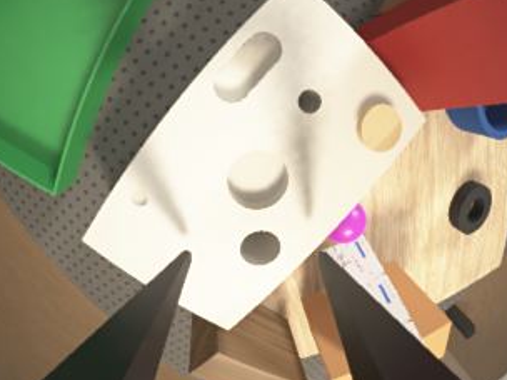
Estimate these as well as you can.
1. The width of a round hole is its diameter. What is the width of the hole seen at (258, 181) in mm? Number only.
35
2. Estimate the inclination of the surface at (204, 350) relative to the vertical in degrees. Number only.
1
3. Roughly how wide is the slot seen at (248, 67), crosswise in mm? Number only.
20
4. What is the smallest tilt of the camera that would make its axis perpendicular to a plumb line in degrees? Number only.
69
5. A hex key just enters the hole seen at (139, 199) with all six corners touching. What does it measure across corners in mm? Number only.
10
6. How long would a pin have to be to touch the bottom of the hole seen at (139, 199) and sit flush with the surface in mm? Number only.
3
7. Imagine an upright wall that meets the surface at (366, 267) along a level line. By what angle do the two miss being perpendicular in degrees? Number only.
66
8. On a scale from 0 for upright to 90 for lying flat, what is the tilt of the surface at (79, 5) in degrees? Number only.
90
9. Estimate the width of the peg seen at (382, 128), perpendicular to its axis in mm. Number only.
28
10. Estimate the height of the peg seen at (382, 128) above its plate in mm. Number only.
7
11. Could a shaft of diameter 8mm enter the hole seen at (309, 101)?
yes
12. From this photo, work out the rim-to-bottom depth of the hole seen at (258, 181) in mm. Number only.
11
